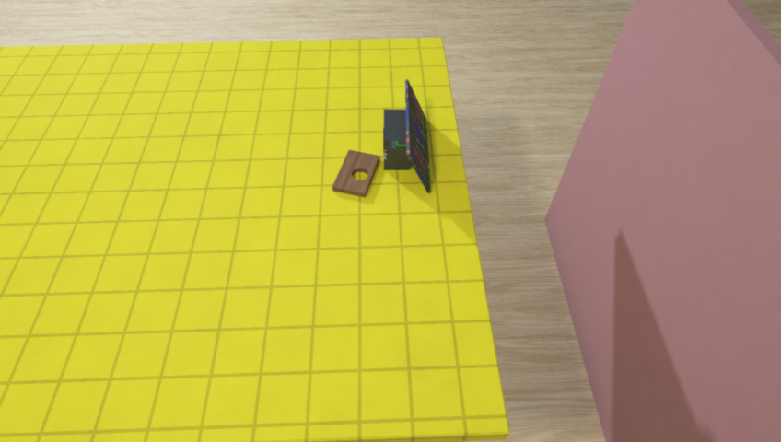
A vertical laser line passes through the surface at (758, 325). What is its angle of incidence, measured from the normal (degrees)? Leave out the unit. 90
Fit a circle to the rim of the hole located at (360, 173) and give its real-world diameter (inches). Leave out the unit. 1.0
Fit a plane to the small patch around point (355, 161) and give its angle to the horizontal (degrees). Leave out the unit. 0
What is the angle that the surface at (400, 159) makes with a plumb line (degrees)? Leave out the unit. 0
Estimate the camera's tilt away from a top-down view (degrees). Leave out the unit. 37
